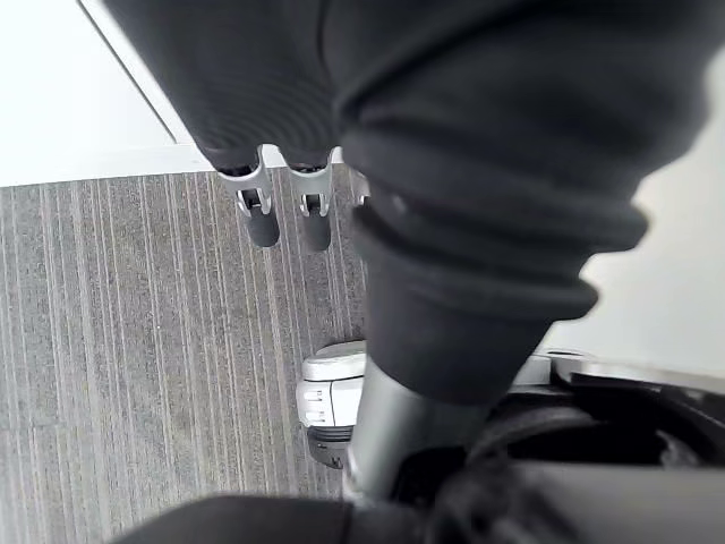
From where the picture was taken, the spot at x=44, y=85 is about 37.3 centimeters away.
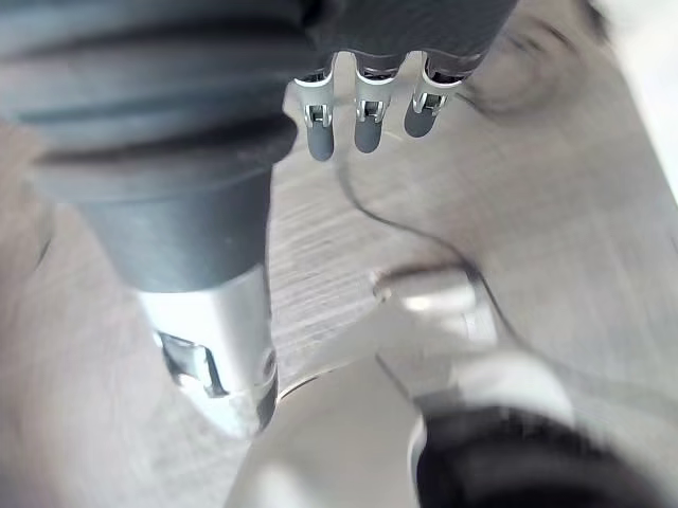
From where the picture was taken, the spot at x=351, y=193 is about 64.7 centimeters away.
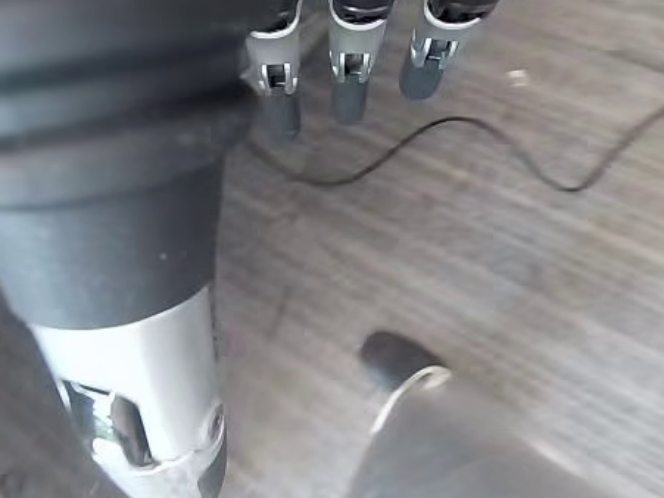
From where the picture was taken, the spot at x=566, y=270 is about 60.7 centimeters away.
